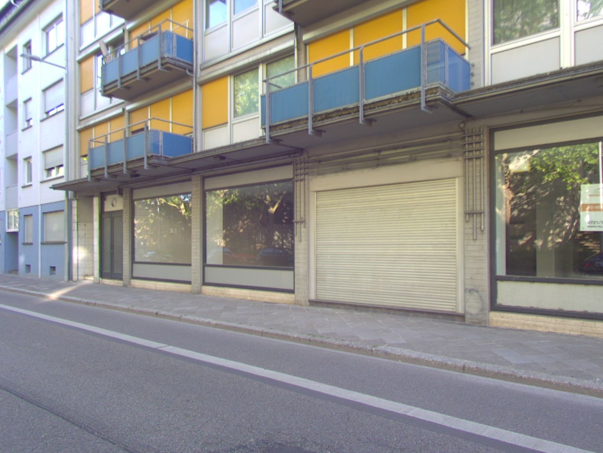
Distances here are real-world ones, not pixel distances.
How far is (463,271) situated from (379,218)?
1973 millimetres

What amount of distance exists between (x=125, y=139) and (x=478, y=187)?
32.1 feet

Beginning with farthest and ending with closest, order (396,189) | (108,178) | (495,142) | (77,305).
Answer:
(108,178)
(77,305)
(396,189)
(495,142)

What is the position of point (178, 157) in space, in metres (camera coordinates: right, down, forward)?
(-3.30, -1.79, 12.12)

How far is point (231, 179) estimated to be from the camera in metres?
12.4

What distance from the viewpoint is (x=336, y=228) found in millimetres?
10065

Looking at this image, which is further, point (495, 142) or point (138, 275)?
point (138, 275)

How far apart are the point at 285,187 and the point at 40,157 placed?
14550mm

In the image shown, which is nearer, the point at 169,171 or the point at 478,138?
the point at 478,138

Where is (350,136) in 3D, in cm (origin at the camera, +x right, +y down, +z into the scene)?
(100, -180, 940)

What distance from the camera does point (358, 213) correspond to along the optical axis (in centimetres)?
970

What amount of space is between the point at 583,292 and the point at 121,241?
14.1 meters

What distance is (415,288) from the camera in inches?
346

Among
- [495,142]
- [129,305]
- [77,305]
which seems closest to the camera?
[495,142]

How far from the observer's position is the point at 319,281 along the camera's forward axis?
33.8 feet

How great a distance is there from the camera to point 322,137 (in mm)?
9459

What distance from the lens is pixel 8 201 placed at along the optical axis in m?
23.8

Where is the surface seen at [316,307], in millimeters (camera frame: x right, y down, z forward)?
(337, 1788, 10254)

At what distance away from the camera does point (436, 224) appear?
28.3ft

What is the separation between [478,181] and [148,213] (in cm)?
1185

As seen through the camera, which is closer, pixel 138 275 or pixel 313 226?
pixel 313 226

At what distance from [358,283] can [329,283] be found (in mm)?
756

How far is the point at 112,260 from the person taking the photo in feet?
53.8
